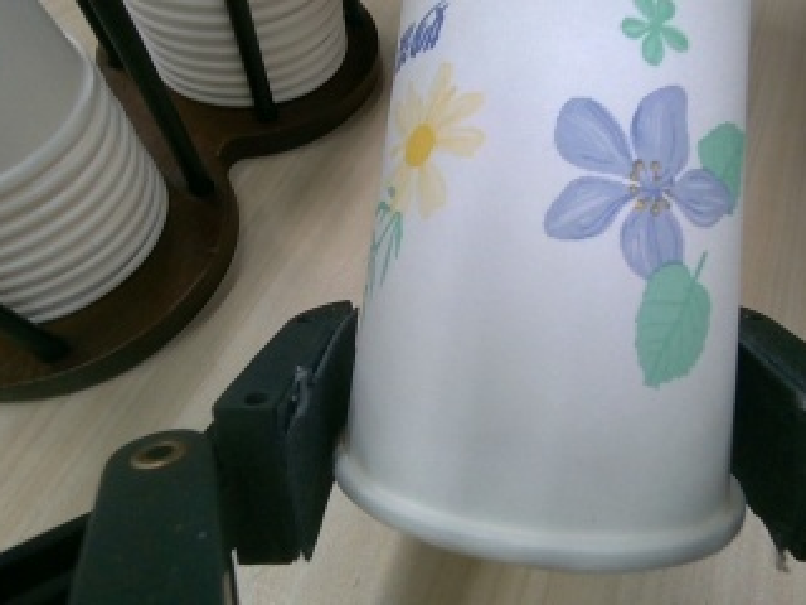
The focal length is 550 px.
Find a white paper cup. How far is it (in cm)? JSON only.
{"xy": [542, 276], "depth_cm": 5.5}
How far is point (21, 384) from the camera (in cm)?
14.1
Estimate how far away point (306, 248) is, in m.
0.182
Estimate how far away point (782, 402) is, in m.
0.065
